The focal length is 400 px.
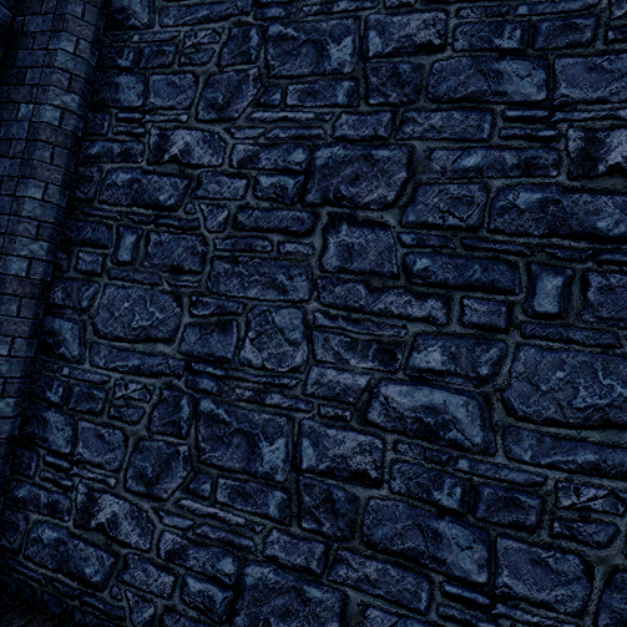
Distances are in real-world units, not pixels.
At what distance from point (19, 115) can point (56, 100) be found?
16.1 inches

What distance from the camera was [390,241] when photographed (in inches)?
125

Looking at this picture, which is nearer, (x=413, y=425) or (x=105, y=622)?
(x=413, y=425)

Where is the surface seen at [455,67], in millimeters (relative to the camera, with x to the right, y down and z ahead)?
(1112, -1956, 3185)

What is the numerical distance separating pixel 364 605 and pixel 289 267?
2.57 meters

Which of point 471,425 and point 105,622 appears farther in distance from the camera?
point 105,622

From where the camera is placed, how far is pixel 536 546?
9.33 feet

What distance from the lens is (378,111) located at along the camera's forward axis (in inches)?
129

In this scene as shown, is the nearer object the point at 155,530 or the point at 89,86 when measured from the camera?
the point at 155,530

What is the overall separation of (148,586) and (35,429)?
1770 millimetres

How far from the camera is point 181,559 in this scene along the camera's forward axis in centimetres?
330

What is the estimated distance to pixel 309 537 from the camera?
3.12 meters

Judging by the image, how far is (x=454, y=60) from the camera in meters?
3.19

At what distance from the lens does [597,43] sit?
3.01 m

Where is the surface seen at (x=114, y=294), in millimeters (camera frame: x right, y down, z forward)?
(-1897, -182, 3620)

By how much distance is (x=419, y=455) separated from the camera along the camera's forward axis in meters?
3.02

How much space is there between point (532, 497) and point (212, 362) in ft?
8.28

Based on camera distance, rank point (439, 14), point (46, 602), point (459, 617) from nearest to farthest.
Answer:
point (459, 617) → point (439, 14) → point (46, 602)

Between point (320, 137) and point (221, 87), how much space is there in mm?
1129

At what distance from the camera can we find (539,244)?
117 inches

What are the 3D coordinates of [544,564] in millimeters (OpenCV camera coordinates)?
(1493, 1634, 2830)

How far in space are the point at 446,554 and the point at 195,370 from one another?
2322 millimetres

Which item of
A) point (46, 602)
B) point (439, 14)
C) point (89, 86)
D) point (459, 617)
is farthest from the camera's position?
point (89, 86)
